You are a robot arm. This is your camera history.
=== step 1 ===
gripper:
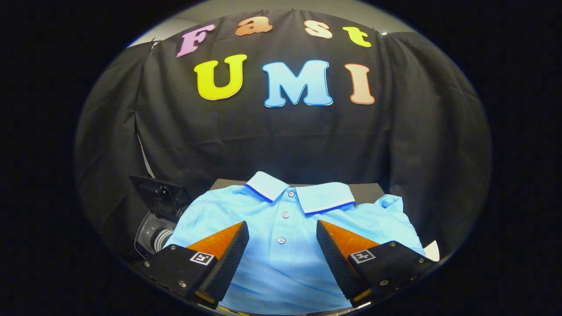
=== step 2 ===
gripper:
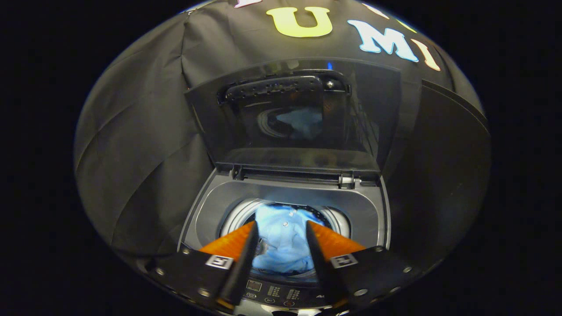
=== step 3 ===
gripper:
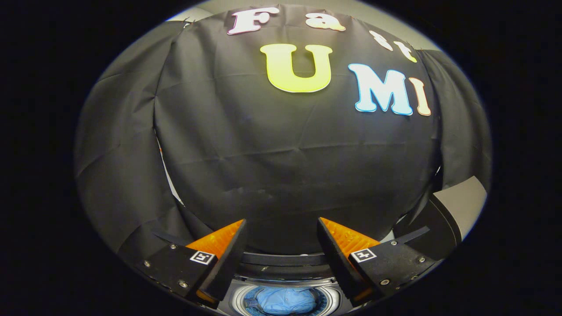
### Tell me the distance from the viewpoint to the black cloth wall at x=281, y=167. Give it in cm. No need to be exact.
64

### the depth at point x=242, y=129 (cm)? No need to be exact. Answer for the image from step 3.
54

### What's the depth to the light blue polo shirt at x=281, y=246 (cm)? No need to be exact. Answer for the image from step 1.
15

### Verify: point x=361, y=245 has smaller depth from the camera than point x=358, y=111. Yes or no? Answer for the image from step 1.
Yes.

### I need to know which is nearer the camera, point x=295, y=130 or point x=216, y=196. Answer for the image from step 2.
point x=295, y=130

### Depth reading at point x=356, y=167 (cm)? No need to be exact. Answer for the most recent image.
66

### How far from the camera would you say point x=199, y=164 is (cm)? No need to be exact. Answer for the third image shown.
52

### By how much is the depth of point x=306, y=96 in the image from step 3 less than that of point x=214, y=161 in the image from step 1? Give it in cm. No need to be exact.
29

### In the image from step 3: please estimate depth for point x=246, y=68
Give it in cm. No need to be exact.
45

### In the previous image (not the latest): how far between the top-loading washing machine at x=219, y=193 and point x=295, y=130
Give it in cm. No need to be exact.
23

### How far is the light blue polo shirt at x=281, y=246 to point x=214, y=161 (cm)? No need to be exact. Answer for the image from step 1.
83

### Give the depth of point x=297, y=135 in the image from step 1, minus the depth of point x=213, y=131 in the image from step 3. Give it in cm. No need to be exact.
27

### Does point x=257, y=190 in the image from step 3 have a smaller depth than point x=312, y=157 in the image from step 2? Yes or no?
No.

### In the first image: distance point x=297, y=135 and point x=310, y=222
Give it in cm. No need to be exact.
66

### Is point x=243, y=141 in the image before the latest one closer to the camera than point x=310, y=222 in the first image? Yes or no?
No.

